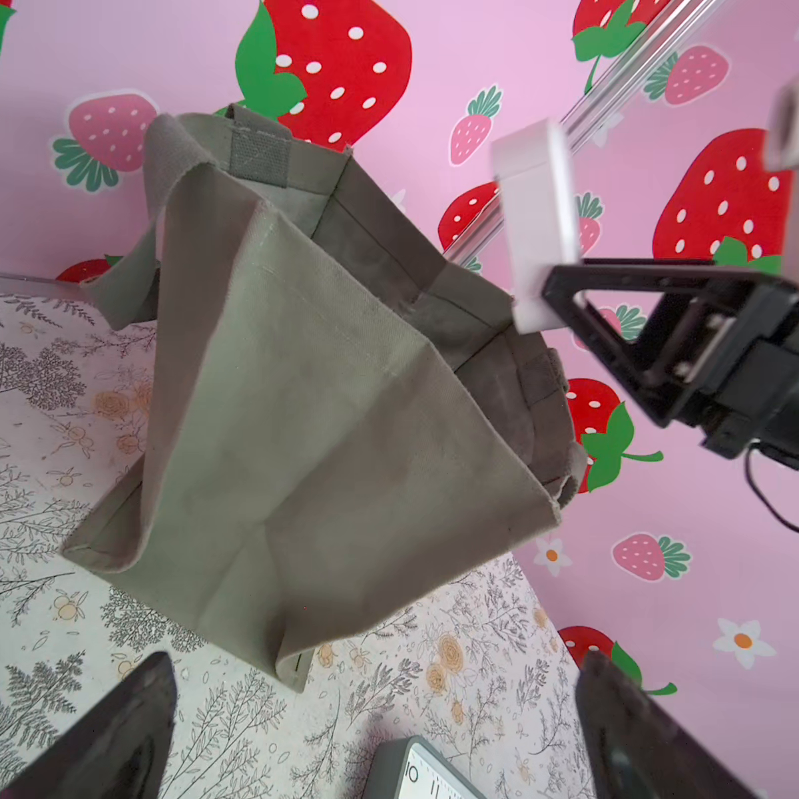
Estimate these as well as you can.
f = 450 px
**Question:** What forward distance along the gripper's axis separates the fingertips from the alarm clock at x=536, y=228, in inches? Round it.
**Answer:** 6 in more.

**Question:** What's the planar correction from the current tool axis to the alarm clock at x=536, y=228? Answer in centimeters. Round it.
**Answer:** Move 7 cm right and 7 cm up.

